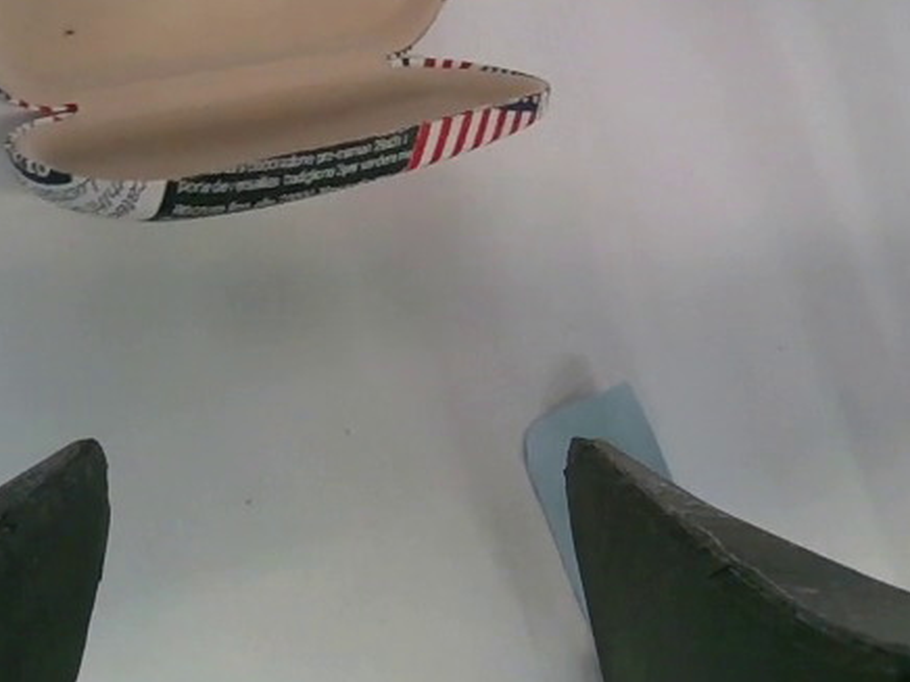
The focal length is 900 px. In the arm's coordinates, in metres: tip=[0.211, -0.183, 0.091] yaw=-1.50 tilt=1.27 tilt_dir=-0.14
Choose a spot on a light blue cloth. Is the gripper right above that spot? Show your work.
Light blue cloth: pixel (604, 416)
Where the gripper would land: (147, 524)
Error right in the picture ≈ 0.164 m
Error up in the picture ≈ 0.050 m
Picture right, in the arm's axes = (cos(yaw), sin(yaw)) = (cos(-1.50), sin(-1.50)) = (0.071, -0.997)
Picture up, in the arm's axes = (-sin(yaw), cos(yaw)) = (0.997, 0.071)
Move = error right × picture right + error up × picture up = 0.164 × (0.071, -0.997) + 0.050 × (0.997, 0.071) = (0.061, -0.160) m
Goal = tip + move = (0.211, -0.183) + (0.061, -0.160) = (0.272, -0.343) m
Length of the move = √(0.061² + (-0.160)²) = 0.171 m
Lined up (within 0.02 m)? 0.171 ≥ 0.02, so no
